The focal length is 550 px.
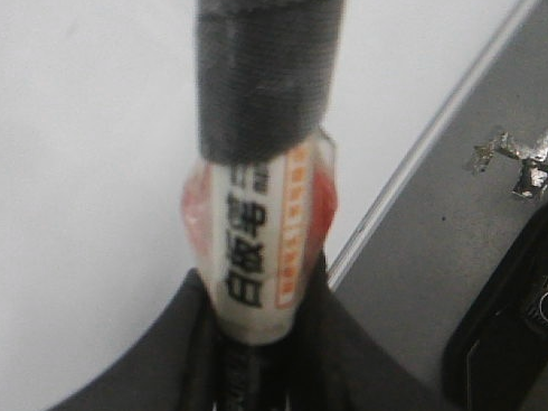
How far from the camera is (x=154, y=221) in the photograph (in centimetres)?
28.0

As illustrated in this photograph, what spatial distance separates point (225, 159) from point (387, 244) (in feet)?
3.47

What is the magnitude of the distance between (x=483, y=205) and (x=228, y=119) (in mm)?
1078

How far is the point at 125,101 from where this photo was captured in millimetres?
239

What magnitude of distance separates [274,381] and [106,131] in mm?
166

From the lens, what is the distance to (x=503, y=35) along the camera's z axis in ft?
1.22

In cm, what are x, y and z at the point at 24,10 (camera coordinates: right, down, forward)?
(-9.2, -7.1, 19.8)

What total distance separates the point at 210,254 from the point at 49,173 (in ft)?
0.53

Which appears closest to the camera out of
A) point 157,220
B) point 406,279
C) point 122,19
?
point 122,19

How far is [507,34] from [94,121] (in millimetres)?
283

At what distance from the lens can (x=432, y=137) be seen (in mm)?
374

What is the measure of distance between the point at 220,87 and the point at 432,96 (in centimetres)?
30.7

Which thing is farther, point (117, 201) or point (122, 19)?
point (117, 201)

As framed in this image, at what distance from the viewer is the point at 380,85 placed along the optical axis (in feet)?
1.07

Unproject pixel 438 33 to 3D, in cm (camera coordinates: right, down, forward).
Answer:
(9.9, -10.3, 33.0)

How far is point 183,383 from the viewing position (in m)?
0.08

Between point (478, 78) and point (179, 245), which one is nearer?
point (179, 245)

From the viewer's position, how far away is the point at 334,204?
0.10 meters

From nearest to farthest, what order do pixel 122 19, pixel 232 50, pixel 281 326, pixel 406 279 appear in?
pixel 232 50
pixel 281 326
pixel 122 19
pixel 406 279

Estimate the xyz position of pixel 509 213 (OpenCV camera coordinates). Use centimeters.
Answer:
(44.7, 1.4, 106.6)

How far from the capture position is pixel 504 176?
42.25 inches

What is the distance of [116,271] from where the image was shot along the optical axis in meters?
0.28

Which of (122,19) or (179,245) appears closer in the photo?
(122,19)
